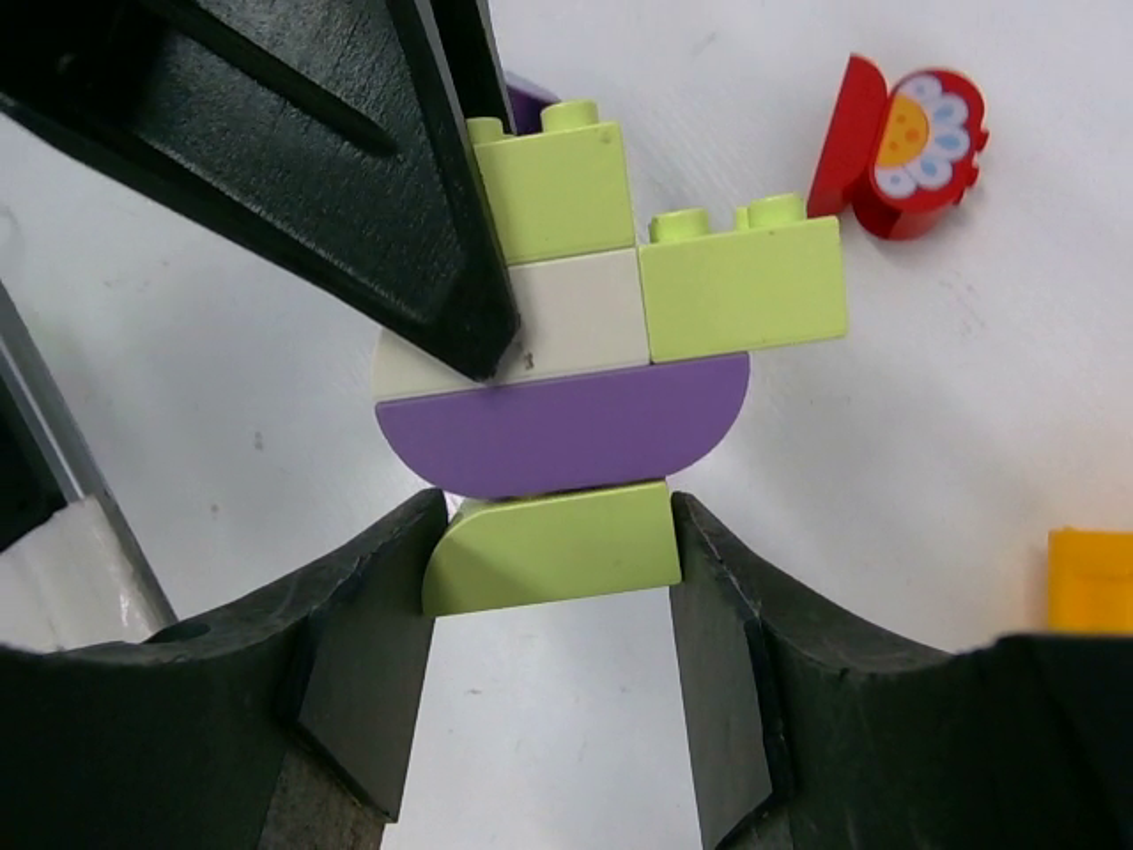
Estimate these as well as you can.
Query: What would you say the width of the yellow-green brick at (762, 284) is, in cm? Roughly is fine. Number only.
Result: 2
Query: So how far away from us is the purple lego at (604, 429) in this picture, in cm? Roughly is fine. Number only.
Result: 12
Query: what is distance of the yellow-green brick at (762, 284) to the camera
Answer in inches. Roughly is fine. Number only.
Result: 4
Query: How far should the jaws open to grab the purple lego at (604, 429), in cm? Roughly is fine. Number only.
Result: 2
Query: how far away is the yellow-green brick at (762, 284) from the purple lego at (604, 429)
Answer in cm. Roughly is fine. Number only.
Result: 3
